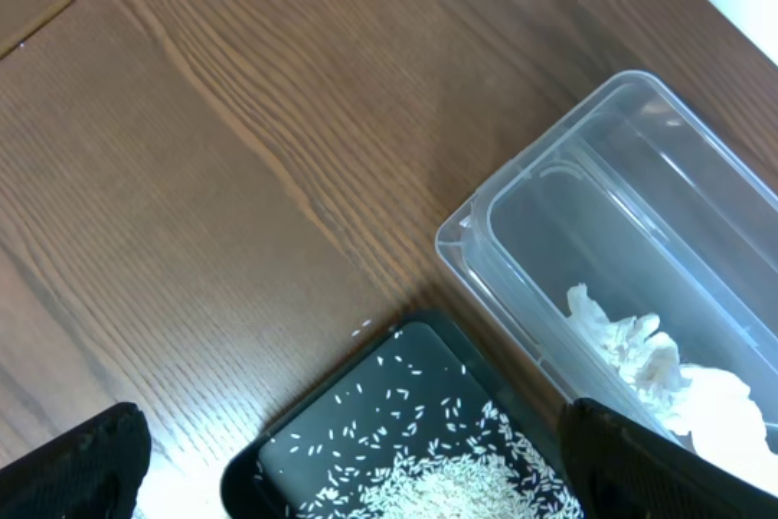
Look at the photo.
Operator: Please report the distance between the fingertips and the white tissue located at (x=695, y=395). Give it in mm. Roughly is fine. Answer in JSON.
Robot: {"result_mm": 305}
